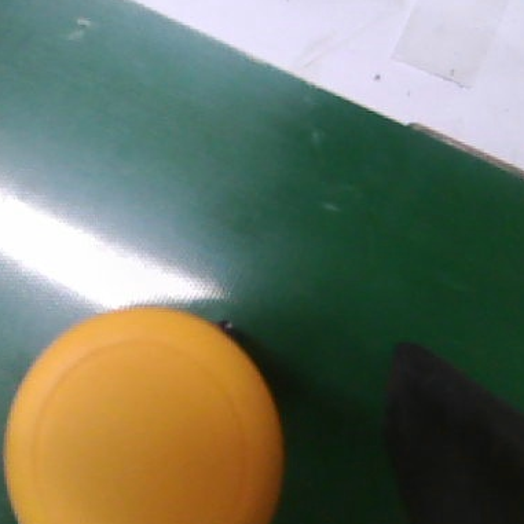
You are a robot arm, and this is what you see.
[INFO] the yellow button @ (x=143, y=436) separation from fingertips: 0.3 inches
